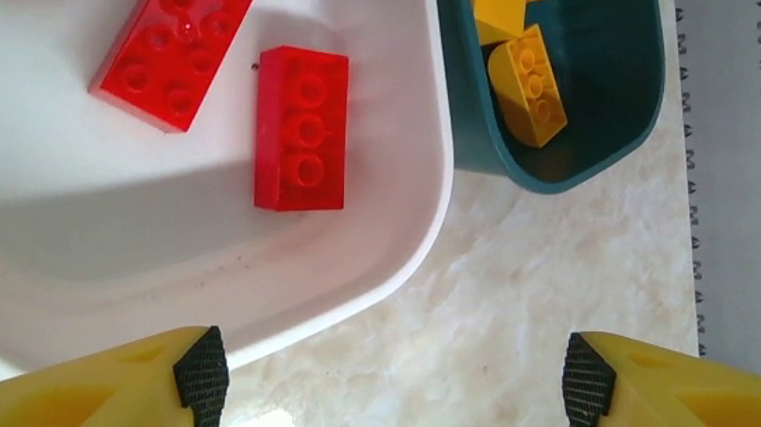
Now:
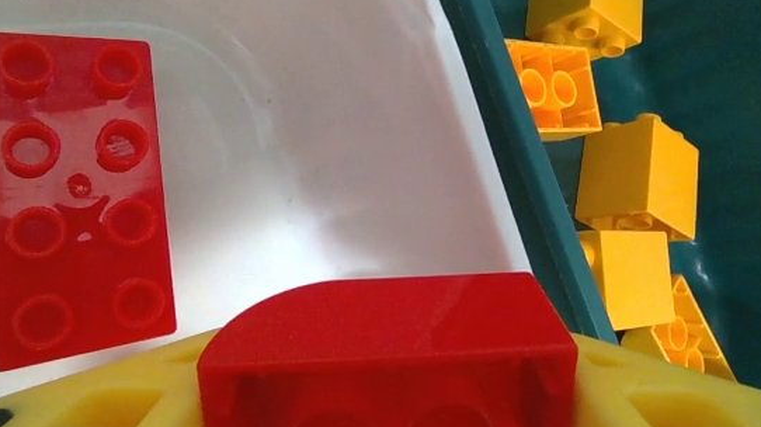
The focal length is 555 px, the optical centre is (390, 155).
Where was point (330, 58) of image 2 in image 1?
out of view
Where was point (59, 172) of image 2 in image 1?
out of view
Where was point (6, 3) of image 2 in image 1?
out of view
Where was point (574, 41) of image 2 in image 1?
out of view
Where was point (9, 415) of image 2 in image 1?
on the gripper
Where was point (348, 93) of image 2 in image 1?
out of view
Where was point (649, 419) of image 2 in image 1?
on the gripper
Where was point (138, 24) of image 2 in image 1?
out of view
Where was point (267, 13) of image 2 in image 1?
out of view
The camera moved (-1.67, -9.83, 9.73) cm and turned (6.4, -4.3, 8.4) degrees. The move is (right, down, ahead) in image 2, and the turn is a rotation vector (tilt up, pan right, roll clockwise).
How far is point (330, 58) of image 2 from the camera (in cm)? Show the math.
Match in image 1: out of view, so can't triangulate
Estimated depth ≈ 13.1 cm
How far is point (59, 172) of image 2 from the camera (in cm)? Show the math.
Match in image 1: out of view, so can't triangulate
Estimated depth ≈ 10.6 cm
